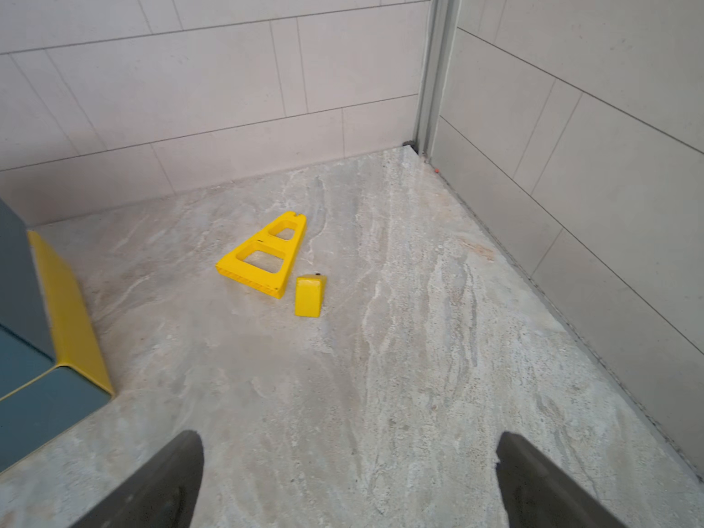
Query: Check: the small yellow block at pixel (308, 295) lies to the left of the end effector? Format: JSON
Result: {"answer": true}
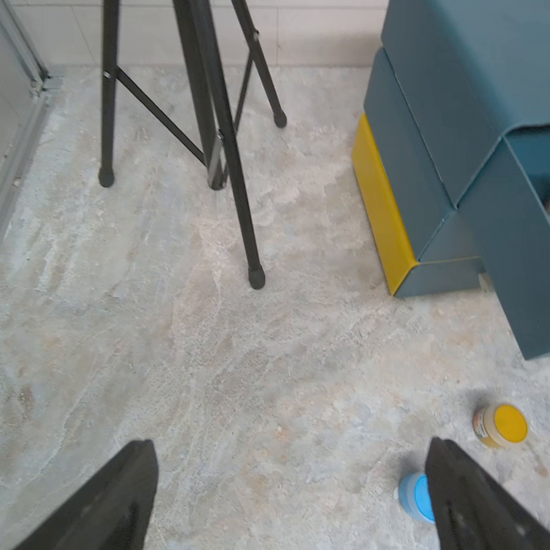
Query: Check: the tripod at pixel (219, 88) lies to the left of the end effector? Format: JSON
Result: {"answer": true}
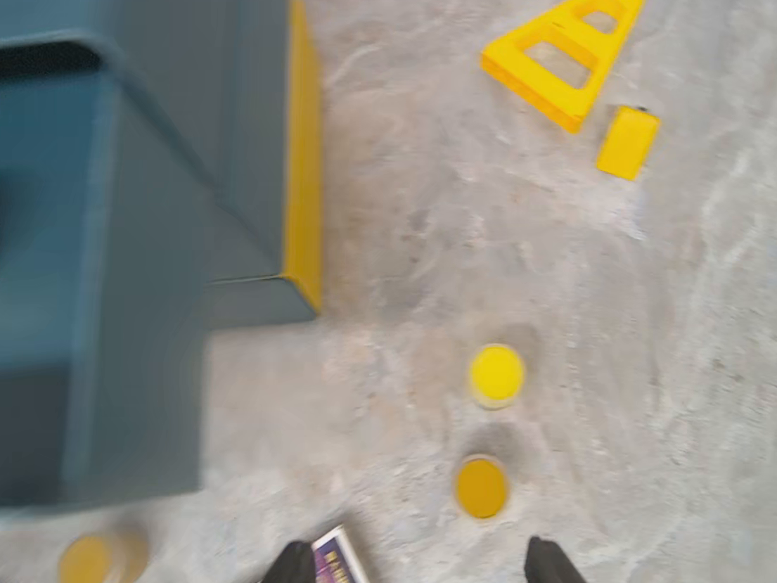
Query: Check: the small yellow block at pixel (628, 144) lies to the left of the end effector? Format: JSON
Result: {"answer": false}
